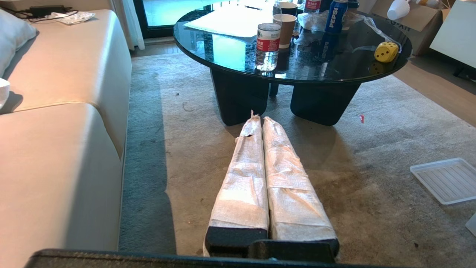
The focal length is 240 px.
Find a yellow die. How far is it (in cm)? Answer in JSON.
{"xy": [387, 51], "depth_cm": 75.2}
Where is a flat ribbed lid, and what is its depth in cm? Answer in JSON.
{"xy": [444, 179], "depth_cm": 97.8}
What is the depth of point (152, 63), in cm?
172.6
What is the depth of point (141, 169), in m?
1.00
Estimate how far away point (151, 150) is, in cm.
108.5
